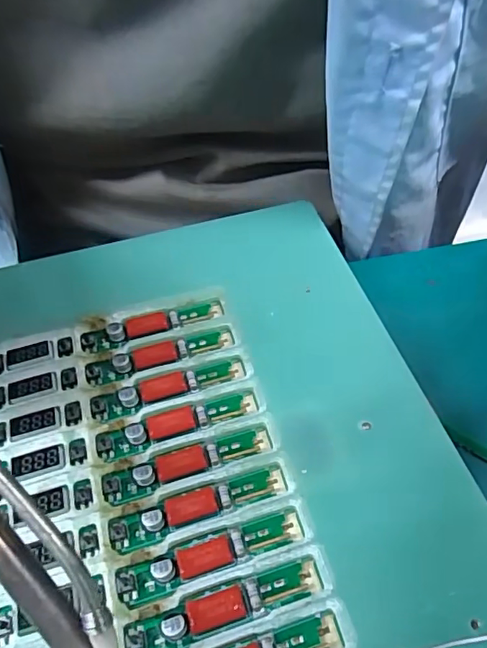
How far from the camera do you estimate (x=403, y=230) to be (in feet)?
0.920

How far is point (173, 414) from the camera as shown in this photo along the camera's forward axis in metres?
0.186

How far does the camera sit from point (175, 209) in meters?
0.311

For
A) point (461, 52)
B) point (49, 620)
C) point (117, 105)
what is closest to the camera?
point (49, 620)

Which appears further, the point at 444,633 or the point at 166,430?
the point at 166,430

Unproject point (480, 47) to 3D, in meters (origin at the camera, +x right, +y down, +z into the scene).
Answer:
(0.093, -0.105, 0.211)

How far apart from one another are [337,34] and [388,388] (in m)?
0.125

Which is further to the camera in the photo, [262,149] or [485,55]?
[262,149]

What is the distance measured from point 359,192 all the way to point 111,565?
0.615ft

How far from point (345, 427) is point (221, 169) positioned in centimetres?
16.3

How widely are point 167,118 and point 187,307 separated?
0.087 m

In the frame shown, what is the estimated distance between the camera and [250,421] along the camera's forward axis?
0.182 metres

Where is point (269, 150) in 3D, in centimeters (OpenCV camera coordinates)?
(1.4, -8.2, 27.0)

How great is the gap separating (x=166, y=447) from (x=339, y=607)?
7.9cm

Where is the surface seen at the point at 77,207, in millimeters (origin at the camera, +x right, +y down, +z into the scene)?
(-86, -59, 304)

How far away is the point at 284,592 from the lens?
0.470 ft

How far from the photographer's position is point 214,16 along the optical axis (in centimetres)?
21.7

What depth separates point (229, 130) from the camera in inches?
10.21

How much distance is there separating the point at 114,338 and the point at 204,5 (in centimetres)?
12.8

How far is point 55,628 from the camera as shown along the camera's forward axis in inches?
4.47

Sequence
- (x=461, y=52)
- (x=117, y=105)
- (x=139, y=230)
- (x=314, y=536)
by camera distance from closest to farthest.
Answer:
(x=314, y=536) → (x=461, y=52) → (x=117, y=105) → (x=139, y=230)

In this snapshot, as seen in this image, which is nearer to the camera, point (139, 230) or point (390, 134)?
point (390, 134)

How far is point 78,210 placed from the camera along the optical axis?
0.306 m
